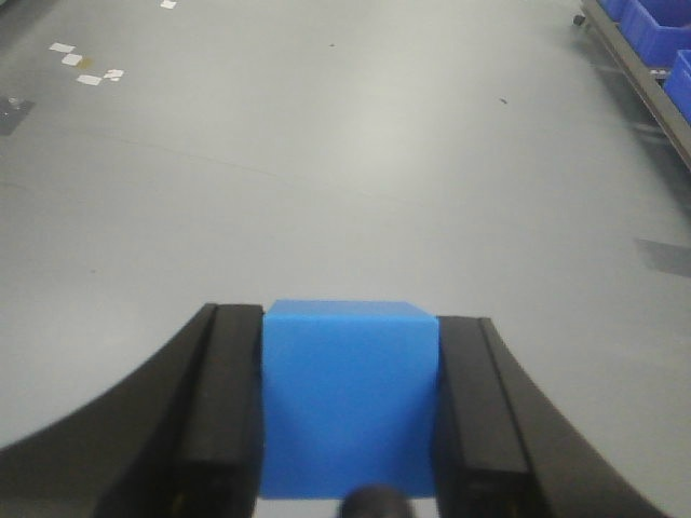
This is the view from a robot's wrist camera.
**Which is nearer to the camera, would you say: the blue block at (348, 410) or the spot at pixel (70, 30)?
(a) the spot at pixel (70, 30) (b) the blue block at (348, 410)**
b

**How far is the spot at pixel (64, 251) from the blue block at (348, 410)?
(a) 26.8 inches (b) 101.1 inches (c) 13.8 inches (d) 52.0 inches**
d

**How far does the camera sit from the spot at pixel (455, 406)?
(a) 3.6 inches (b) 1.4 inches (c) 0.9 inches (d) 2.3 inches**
a

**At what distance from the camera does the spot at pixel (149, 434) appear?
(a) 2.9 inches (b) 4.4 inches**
a

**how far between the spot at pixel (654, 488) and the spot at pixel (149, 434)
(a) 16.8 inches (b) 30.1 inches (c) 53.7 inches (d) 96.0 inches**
c

